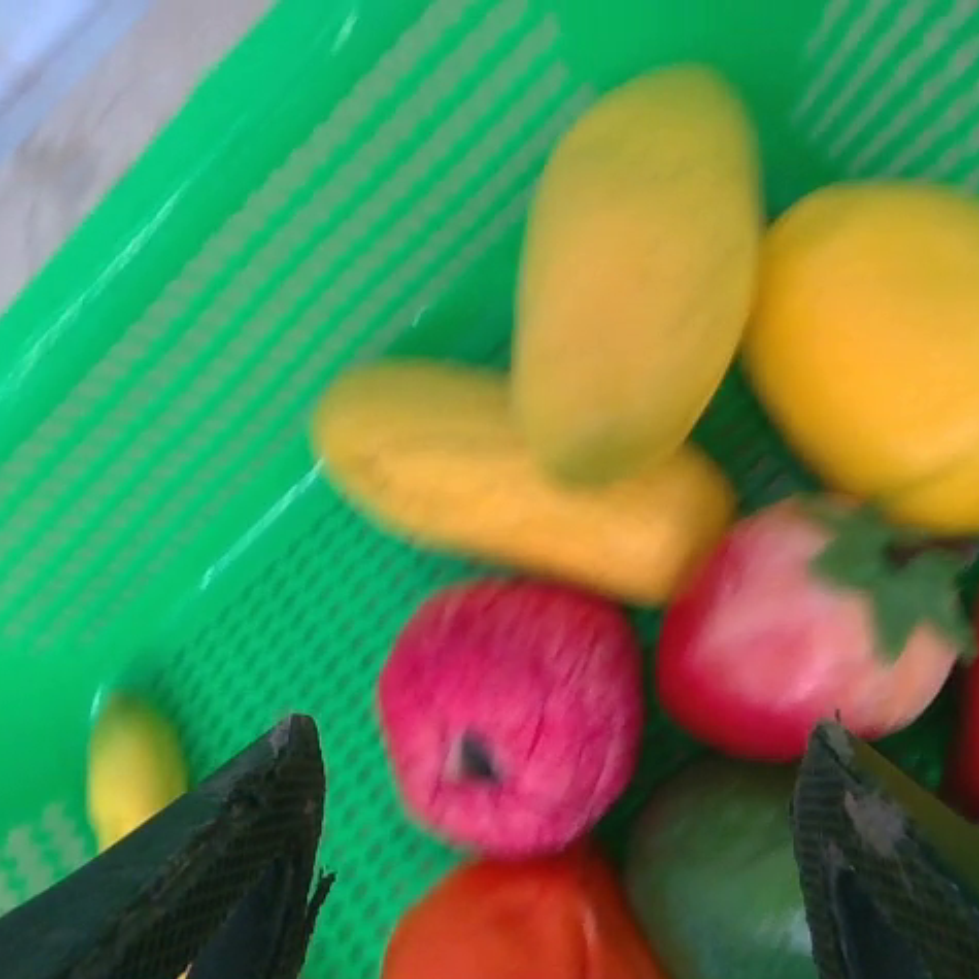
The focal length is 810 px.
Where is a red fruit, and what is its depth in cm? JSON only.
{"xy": [508, 685], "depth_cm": 17.6}
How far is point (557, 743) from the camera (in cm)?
17.3
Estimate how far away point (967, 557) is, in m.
0.170
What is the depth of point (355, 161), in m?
0.189
